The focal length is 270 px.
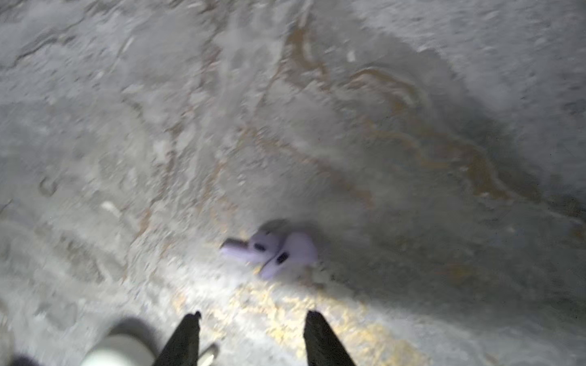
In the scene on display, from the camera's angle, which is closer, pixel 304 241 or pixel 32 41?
pixel 304 241

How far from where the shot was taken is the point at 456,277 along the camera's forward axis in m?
0.138

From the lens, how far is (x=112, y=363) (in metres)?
0.135

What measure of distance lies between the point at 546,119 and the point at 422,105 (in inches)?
1.88

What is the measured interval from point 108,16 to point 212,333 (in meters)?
0.189

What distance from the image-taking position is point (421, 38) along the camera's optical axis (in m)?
0.136

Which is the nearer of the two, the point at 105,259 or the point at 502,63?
the point at 502,63

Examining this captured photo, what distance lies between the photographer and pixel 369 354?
0.142 meters

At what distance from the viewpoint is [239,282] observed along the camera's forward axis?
0.482ft

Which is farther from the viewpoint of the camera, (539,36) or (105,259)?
(105,259)

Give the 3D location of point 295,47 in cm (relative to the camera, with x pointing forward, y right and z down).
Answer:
(14.1, 0.0, -6.6)

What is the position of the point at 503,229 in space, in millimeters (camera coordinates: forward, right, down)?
(136, 91, 19)

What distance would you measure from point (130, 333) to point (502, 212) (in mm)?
204

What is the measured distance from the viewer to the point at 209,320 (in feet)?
0.489

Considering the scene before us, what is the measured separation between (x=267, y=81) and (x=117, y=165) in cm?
10.2

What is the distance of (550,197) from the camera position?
0.440 ft

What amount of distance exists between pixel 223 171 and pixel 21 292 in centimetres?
16.5

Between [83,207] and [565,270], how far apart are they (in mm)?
247

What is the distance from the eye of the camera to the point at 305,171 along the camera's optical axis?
0.467ft

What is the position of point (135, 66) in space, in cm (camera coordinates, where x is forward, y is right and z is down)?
(14.9, -9.5, -6.6)

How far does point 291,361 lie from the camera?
14.6 centimetres
